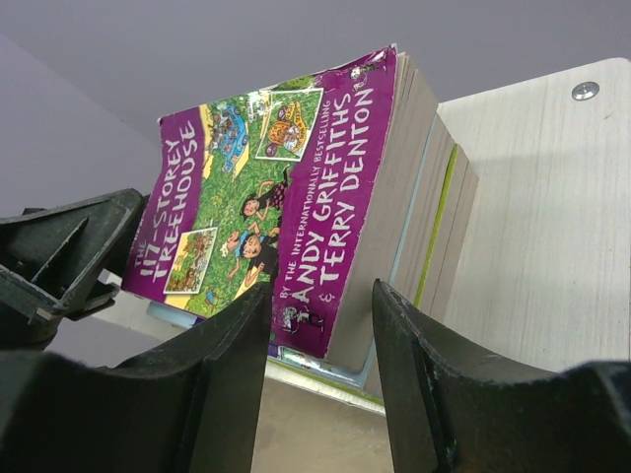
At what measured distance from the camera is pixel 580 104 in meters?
0.199

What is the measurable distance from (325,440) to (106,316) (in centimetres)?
36.1

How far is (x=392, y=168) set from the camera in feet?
0.505

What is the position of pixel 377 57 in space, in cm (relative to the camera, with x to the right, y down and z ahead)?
(2.3, -7.8, 16.3)

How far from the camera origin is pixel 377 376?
15.1 centimetres

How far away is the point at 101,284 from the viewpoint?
26.6 centimetres

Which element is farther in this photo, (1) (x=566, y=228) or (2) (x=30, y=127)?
(2) (x=30, y=127)

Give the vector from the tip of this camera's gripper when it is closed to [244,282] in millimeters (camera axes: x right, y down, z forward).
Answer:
(-35, 0, 27)

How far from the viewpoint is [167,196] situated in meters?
0.259

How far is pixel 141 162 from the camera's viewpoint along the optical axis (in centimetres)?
70.2

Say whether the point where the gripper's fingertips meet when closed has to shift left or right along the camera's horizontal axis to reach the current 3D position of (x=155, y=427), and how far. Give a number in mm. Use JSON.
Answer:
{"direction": "left", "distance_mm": 23}

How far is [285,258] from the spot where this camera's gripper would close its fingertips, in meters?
0.023

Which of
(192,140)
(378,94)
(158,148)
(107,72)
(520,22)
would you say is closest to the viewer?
(378,94)

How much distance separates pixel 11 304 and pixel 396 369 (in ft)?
0.793

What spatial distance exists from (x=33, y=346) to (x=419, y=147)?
0.286m

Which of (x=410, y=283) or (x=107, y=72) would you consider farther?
(x=107, y=72)

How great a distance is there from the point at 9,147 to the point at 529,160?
669mm

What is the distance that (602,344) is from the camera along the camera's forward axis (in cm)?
14.5

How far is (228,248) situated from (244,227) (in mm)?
14

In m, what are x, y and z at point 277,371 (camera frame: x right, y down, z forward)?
(-0.027, 0.077, 0.231)

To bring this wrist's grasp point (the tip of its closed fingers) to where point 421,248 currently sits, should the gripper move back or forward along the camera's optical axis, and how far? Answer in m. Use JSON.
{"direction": "forward", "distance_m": 0.021}

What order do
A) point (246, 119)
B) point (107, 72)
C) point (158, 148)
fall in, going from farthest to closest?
point (158, 148) > point (107, 72) > point (246, 119)

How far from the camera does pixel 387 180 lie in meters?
0.152

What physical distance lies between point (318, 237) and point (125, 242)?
0.174m

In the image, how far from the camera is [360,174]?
0.151 metres

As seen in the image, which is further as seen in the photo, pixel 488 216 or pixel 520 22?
pixel 520 22

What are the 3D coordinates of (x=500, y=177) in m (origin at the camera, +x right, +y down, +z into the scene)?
(0.095, -0.035, 0.207)
